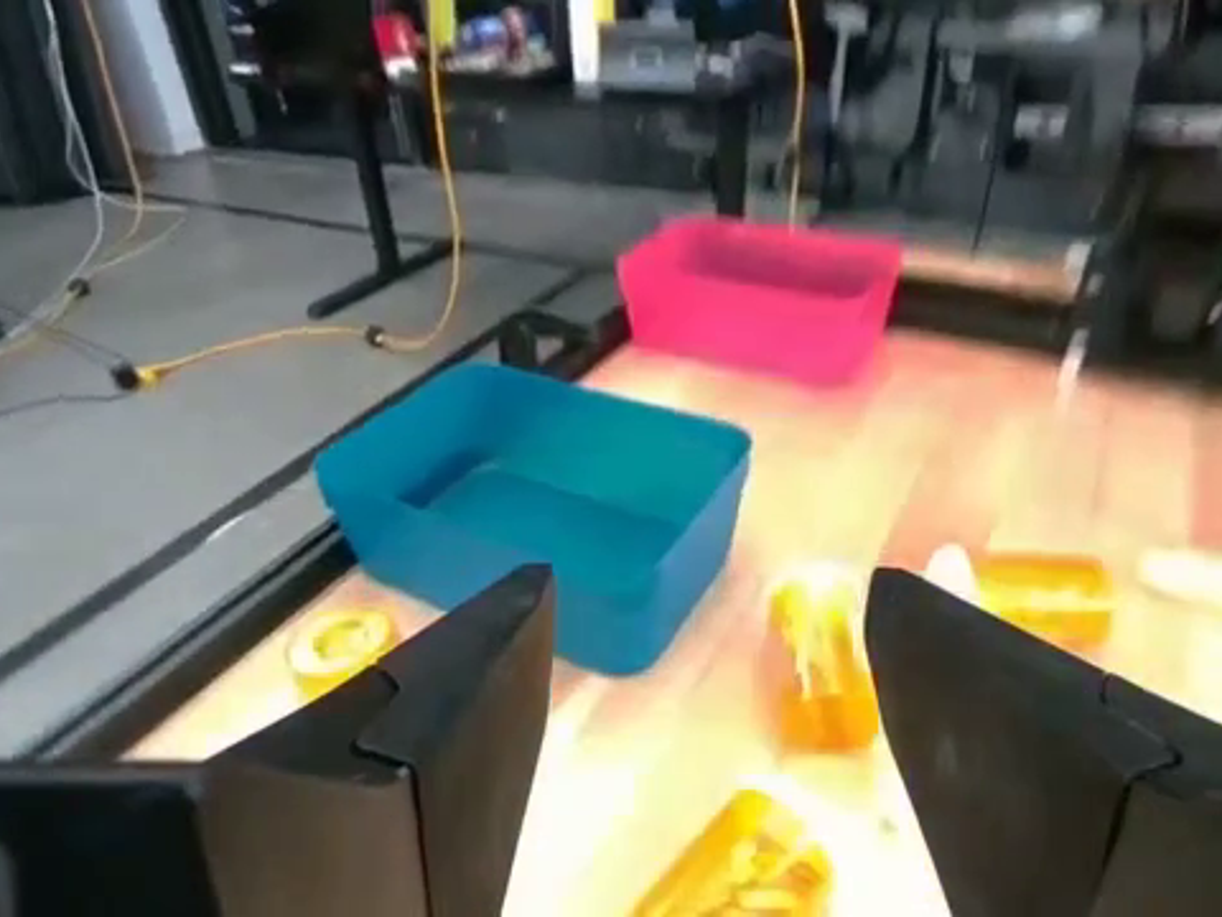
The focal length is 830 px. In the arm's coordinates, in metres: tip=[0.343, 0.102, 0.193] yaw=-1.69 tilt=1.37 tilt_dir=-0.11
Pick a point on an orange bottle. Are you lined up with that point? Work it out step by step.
Orange bottle: at (818, 607)
Going straight down, the gripper lands: below the picture
Offset right in the picture ≈ 0.061 m
Offset up in the picture ≈ 0.180 m
Picture right, in the arm's axes = (cos(yaw), sin(yaw)) = (cos(-1.69), sin(-1.69)) = (-0.119, -0.993)
Picture up, in the arm's axes = (-sin(yaw), cos(yaw)) = (0.993, -0.119)
Move = offset right × picture right + offset up × picture up = 0.061 × (-0.119, -0.993) + 0.180 × (0.993, -0.119) = (0.171, -0.082) m
New position = tip + move = (0.343, 0.102) + (0.171, -0.082) = (0.514, 0.020) m
Distance to move = √(0.171² + (-0.082)²) = 0.190 m
Lined up (within 0.02 m)? 0.190 ≥ 0.02, so no
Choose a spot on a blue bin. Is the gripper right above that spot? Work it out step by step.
Blue bin: at (518, 469)
Going straight down, the gripper lands: below the picture
Offset right in the picture ≈ -0.087 m
Offset up in the picture ≈ 0.333 m
Picture right, in the arm's axes = (cos(yaw), sin(yaw)) = (cos(-1.69), sin(-1.69)) = (-0.119, -0.993)
Picture up, in the arm's axes = (-sin(yaw), cos(yaw)) = (0.993, -0.119)
Move = offset right × picture right + offset up × picture up = -0.087 × (-0.119, -0.993) + 0.333 × (0.993, -0.119) = (0.341, 0.047) m
New position = tip + move = (0.343, 0.102) + (0.341, 0.047) = (0.684, 0.149) m
Distance to move = √(0.341² + 0.047²) = 0.344 m
Lined up (within 0.02 m)? 0.344 ≥ 0.02, so no
